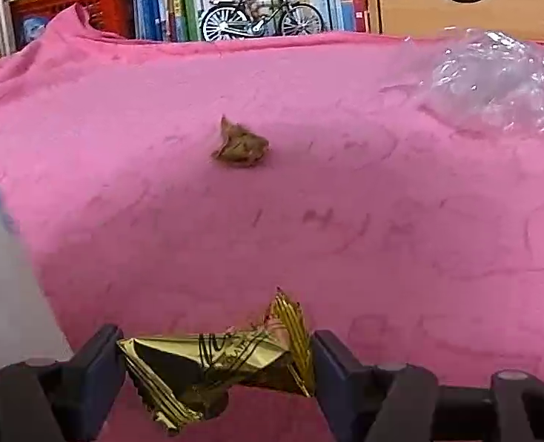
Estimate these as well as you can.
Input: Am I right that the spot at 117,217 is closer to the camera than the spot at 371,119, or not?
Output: yep
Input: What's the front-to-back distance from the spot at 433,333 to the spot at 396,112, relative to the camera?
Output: about 23.0 centimetres
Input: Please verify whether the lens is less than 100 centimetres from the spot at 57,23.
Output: yep
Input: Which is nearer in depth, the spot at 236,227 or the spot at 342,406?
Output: the spot at 342,406
